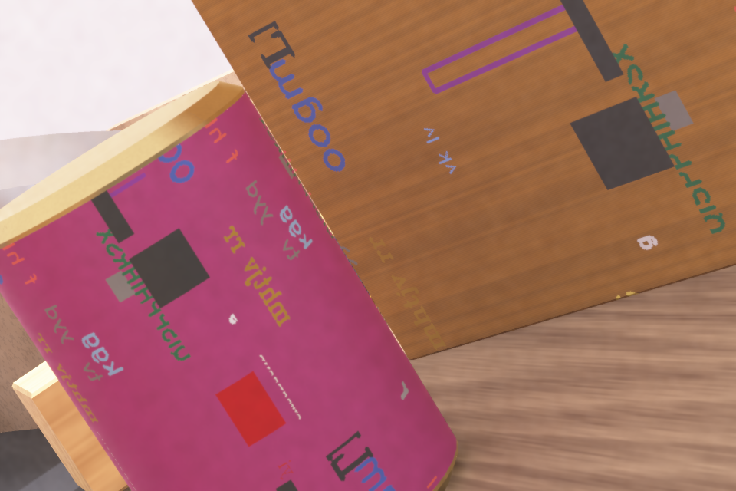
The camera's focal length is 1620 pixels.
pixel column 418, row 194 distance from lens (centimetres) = 46.3
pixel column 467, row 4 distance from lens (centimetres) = 42.2
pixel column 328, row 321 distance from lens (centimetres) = 36.8
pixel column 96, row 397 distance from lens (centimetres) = 36.6
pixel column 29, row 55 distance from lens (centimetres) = 333.3
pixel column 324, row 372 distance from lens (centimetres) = 36.4
